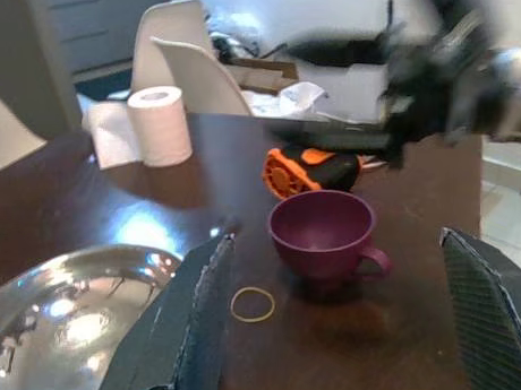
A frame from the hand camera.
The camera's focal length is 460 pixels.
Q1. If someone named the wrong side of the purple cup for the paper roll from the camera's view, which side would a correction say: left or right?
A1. left

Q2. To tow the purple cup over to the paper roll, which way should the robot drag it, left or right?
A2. left

